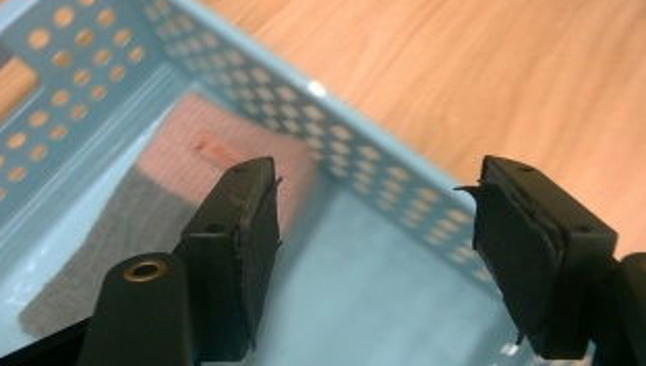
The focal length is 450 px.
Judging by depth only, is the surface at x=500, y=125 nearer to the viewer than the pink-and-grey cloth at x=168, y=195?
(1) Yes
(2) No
(2) No
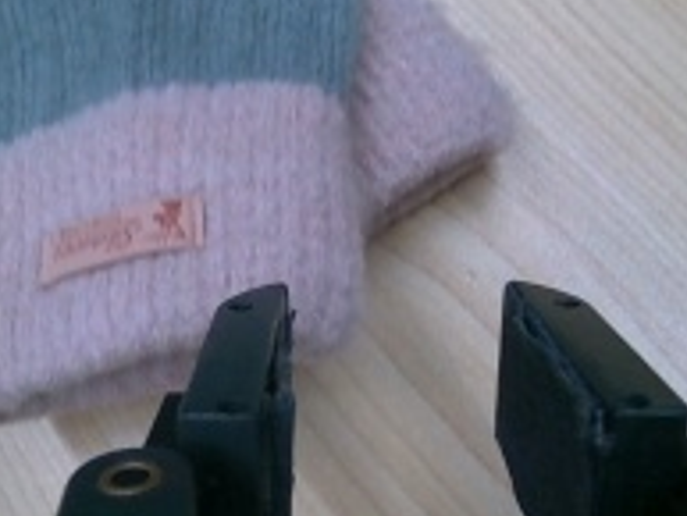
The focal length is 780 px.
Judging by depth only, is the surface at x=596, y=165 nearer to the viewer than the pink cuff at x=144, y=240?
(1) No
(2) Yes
(1) No
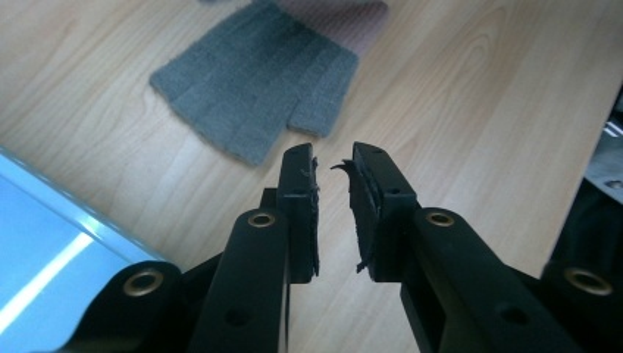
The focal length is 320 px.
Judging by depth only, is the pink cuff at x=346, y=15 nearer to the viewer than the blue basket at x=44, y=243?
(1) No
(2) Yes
(1) No
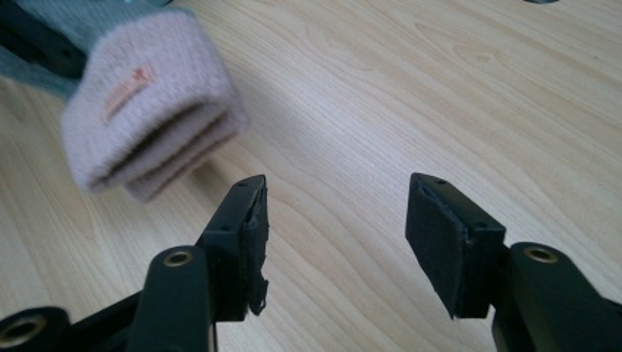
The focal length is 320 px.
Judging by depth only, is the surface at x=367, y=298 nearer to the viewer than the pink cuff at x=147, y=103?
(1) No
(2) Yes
(1) No
